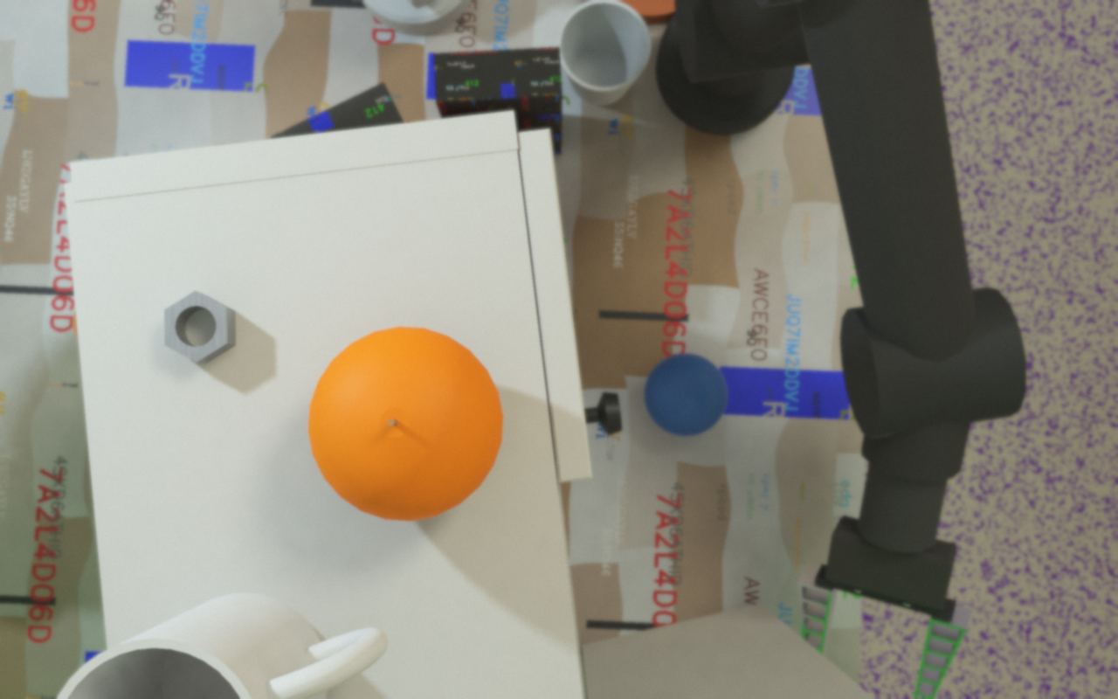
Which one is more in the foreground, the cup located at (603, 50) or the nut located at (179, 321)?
the nut
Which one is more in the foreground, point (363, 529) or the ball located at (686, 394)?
point (363, 529)
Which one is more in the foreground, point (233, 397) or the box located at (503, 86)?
point (233, 397)
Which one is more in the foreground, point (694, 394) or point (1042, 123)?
point (694, 394)
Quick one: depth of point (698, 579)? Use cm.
98.5 cm
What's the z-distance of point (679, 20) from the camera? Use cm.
89.6 cm
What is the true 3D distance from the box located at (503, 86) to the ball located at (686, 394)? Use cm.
27.4 cm
